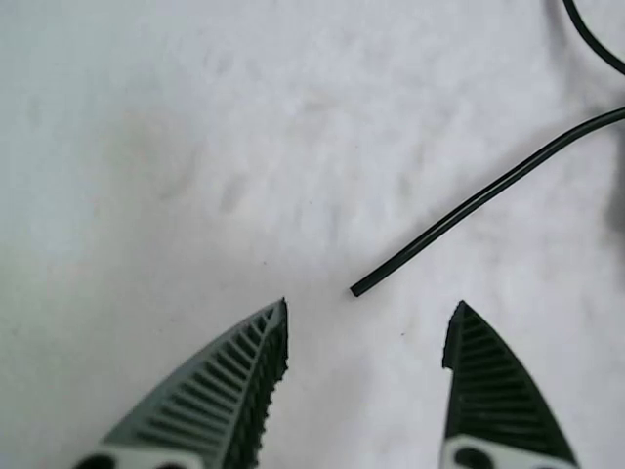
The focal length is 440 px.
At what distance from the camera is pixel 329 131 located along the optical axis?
0.15m

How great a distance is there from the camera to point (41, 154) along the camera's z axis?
16.6 cm

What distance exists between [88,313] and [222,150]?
0.07m

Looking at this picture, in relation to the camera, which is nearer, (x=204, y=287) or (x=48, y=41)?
(x=204, y=287)

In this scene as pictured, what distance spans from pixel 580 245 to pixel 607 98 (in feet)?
0.16

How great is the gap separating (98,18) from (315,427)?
167mm

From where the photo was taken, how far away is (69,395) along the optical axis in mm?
151

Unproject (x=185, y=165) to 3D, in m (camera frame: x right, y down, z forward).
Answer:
(-0.042, -0.022, 0.157)

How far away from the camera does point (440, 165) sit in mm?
145

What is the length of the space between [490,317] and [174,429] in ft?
0.32

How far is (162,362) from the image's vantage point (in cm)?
14.9

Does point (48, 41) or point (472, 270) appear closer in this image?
point (472, 270)

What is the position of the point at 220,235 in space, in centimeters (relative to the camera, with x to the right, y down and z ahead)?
(-2.8, 0.2, 15.2)

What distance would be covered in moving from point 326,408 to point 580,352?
0.256 ft

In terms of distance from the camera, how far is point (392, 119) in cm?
14.9

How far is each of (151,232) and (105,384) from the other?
0.174 ft

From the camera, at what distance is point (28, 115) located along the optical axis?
169 millimetres

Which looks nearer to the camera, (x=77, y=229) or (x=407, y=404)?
(x=407, y=404)

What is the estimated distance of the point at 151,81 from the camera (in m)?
0.16

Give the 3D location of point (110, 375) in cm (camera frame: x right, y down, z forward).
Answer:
(-6.5, 5.0, 15.1)

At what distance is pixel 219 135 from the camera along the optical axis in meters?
0.16
